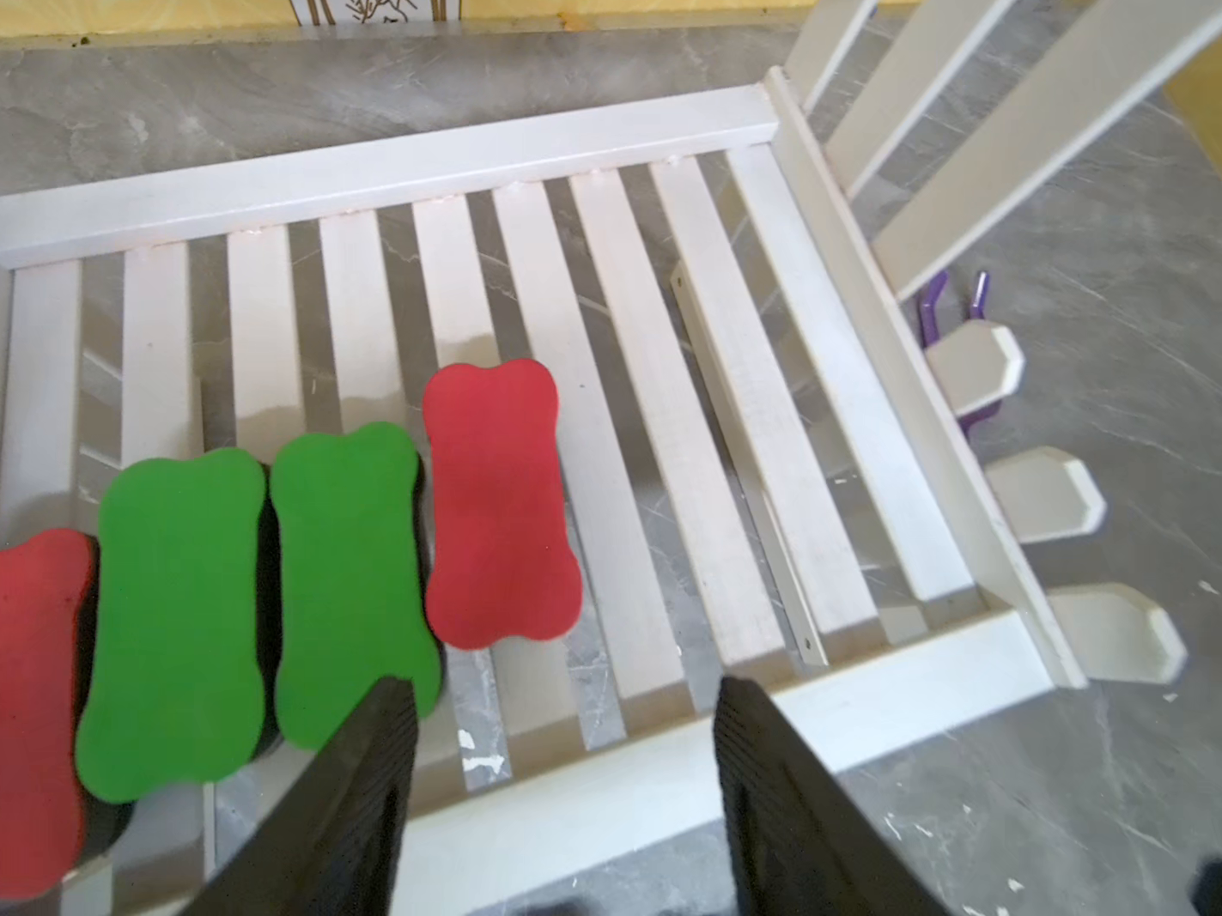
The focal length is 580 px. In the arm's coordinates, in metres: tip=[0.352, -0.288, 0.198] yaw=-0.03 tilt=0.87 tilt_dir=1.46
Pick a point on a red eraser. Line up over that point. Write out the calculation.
Red eraser: at (502, 588)
Where the gripper would land: (534, 685)
Gap right in the picture ≈ -0.009 m
Gap up in the picture ≈ 0.022 m
Picture right, in the arm's axes = (cos(yaw), sin(yaw)) = (cos(-0.03), sin(-0.03)) = (1.000, -0.030)
Picture up, in the arm's axes = (-sin(yaw), cos(yaw)) = (0.030, 1.000)
Move = gap right × picture right + gap up × picture up = -0.009 × (1.000, -0.030) + 0.022 × (0.030, 1.000) = (-0.008, 0.022) m
New position = tip + move = (0.352, -0.288) + (-0.008, 0.022) = (0.344, -0.266) m
Length of the move = √((-0.008)² + 0.022²) = 0.023 m
Lined up before the move (within 0.02 m)? 0.023 ≥ 0.02, so no
